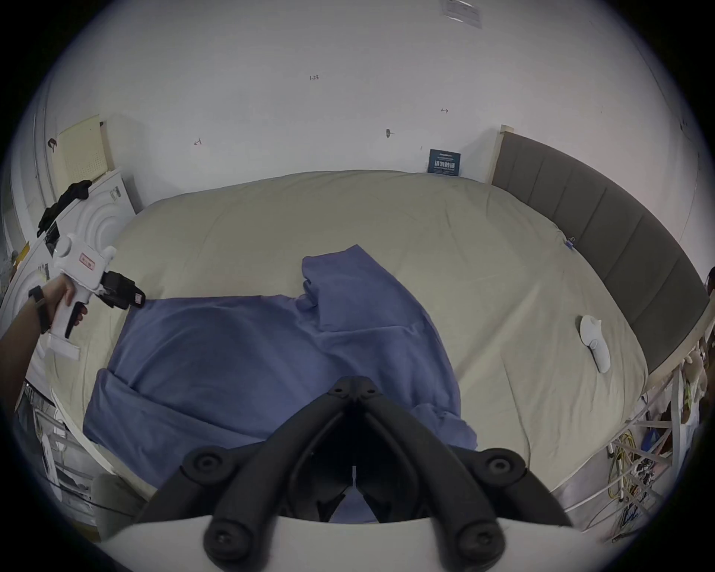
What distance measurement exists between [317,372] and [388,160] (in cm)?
100.4

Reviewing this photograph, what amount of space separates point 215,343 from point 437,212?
612mm

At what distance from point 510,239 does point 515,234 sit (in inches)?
1.95

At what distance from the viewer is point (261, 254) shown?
1.383 feet

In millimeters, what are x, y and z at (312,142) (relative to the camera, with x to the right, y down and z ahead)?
(-212, -675, 828)

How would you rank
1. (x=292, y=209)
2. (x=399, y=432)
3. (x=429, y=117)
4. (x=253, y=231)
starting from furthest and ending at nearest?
1. (x=429, y=117)
2. (x=292, y=209)
3. (x=253, y=231)
4. (x=399, y=432)

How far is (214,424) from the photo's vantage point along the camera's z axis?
189mm

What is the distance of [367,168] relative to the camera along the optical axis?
937 mm

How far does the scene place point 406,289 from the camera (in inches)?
13.18

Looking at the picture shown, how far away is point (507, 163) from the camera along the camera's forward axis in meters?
0.73

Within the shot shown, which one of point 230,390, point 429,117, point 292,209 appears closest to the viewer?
point 230,390

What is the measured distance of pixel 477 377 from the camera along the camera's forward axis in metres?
0.25

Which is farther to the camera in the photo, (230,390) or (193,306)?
(193,306)

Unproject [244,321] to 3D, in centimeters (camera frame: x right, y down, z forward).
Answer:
(-17.2, 5.4, 29.0)

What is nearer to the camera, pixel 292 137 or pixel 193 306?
pixel 193 306

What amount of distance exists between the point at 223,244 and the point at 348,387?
51.3 centimetres

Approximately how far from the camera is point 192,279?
36.7cm

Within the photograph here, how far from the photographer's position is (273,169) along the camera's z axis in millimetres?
897

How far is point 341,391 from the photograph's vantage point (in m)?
0.09

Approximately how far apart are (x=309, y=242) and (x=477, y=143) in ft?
3.44

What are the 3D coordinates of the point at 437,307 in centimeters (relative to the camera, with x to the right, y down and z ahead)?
(13.0, 3.4, 33.0)

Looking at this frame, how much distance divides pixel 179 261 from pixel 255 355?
382 millimetres

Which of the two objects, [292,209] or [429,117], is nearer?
[292,209]
